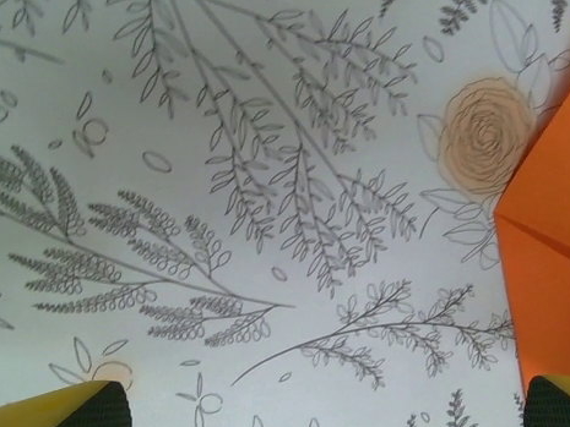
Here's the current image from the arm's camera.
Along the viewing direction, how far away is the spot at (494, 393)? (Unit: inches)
The camera is 6.9 inches from the spot at (494, 393).
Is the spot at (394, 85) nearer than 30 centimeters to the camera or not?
Yes
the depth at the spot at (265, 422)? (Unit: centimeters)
Looks like 15.0 centimeters.
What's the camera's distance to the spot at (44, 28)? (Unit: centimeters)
The spot at (44, 28) sits about 11.8 centimeters away.
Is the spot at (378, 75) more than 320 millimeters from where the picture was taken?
No
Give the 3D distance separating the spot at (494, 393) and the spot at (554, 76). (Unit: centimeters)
It comes to 11.9 centimeters.
